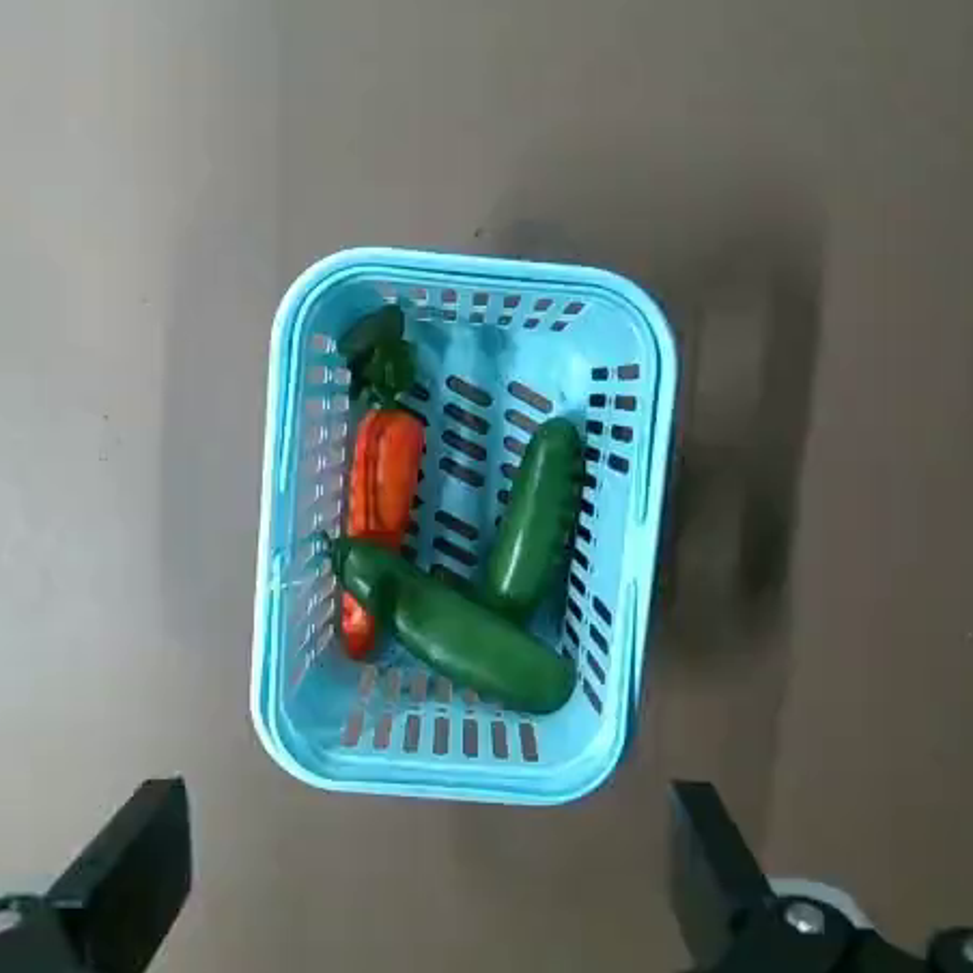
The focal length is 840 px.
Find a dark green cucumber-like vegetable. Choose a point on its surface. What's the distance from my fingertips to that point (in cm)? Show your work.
Where the fingertips would meet: at (435, 790), depth ≈ 15.6 cm
Dark green cucumber-like vegetable: at (461, 640), depth ≈ 49.9 cm
Forward = object depth - fingertip depth = 49.9 - 15.6 = 34.3 cm
Right of the fingertips ≈ -0.3 cm
Down from the fingertips ≈ 3.0 cm
Distance = √(forward² + right² + down²) = √(34.3² + (-0.3)² + 3.0²) = 34.4 cm
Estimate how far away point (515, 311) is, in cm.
47.4
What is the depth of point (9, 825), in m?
0.59
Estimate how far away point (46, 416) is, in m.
0.55
